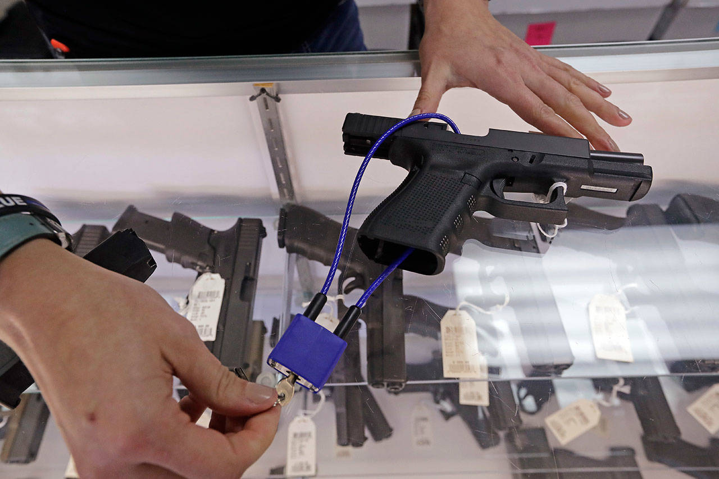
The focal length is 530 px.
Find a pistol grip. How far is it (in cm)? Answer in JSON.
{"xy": [419, 219], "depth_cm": 29.6}
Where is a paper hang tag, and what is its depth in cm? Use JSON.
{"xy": [461, 346], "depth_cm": 34.3}
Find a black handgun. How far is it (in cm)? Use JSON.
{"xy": [476, 184], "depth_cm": 32.2}
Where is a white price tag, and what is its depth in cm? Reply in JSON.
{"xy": [610, 328], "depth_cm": 34.7}
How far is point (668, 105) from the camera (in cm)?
40.2
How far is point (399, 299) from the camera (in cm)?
35.0
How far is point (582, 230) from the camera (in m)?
0.372
